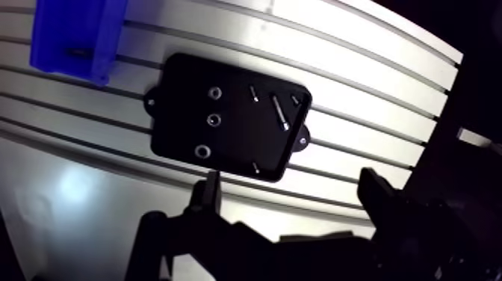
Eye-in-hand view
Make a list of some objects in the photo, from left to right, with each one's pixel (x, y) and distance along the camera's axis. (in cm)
- blue plastic bin: [79, 39]; 34.3 cm
- metal screw: [202, 152]; 41.9 cm
- black plastic tray: [212, 114]; 38.6 cm
- metal screw: [214, 119]; 39.6 cm
- metal screw: [215, 93]; 38.1 cm
- metal screw: [285, 125]; 39.0 cm

